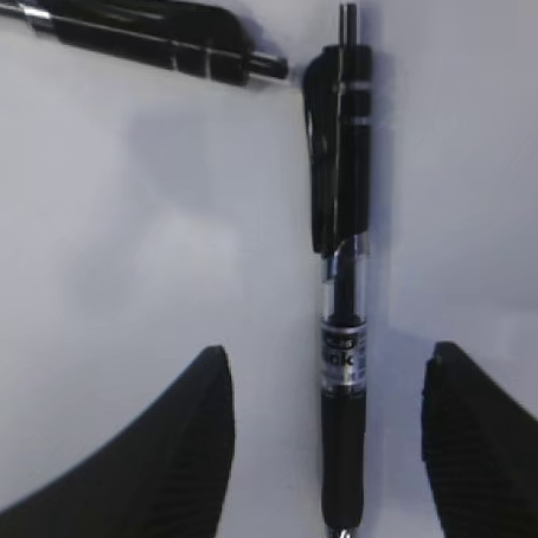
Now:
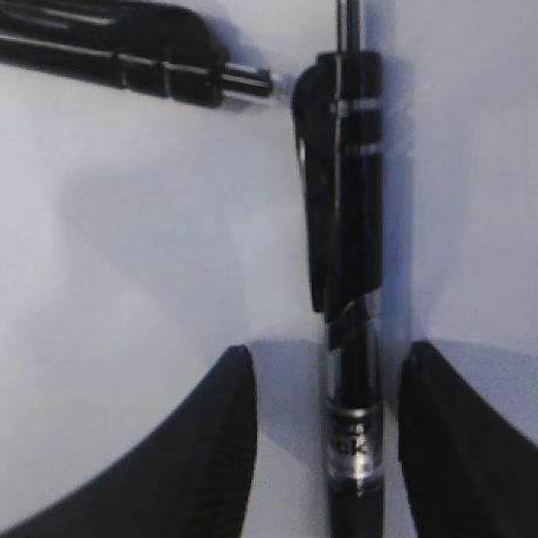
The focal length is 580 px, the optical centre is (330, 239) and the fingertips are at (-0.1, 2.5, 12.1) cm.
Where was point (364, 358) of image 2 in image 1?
[353, 286]
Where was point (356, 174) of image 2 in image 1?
[350, 140]
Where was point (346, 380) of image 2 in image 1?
[338, 305]
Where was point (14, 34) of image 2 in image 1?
[93, 23]
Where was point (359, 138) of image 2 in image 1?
[354, 111]
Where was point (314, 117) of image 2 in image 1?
[320, 95]
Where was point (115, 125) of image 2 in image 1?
[160, 99]
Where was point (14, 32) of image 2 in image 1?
[89, 21]
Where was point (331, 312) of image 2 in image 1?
[327, 251]
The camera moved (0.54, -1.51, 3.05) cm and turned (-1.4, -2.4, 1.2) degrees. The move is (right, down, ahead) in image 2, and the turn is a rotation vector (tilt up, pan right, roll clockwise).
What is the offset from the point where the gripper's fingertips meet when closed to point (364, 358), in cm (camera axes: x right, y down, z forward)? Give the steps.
Match in image 1: (353, 286)
Lens distortion: small
With the camera's turn undone = (353, 286) rotated by (1.4, 2.4, -1.2) degrees = (378, 271)
Shift in y = 271 - 358 = -87 px
Pixels from centre = 271 - 239 = 32 px
Depth = (focal length * move down - pixels from centre * move ahead) / shift = (580 * (-1.51) - 32 * 3.05) / (-87) = (-875.8 - 97.6) / (-87) = -973.4 / (-87) = 11.2 cm
Right of the camera = (x - centre x) * depth / focal length = (364 - 330) * 11.2 / 580 = 0.7 cm
Down from the camera = (y - centre y) * depth / focal length = (358 - 239) * 11.2 / 580 = 2.3 cm
Offset = (right, down, depth) - fingertips = (0.7, 2.3, 11.2) - (-0.1, 2.5, 12.1) = (0.8, -0.2, -0.9) cm
Between the fingers? yes
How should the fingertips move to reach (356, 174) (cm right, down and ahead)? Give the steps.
Match in image 1: (350, 140)
Lens distortion: small
With the camera's turn undone = (350, 140) rotated by (1.4, 2.4, -1.2) degrees = (372, 124)
Shift in y = 124 - 174 = -50 px
Pixels from centre = 124 - 239 = -115 px
Depth = (focal length * move down - pixels from centre * move ahead) / shift = (580 * (-1.51) - (-115) * 3.05) / (-50) = (-875.8 - (-350.75)) / (-50) = -525.05 / (-50) = 10.5 cm
Right of the camera = (x - centre x) * depth / focal length = (356 - 330) * 10.5 / 580 = 0.5 cm
Down from the camera = (y - centre y) * depth / focal length = (174 - 239) * 10.5 / 580 = -1.2 cm
Offset = (right, down, depth) - fingertips = (0.5, -1.2, 10.5) - (-0.1, 2.5, 12.1) = (0.6, -3.7, -1.6) cm
Between the fingers? no
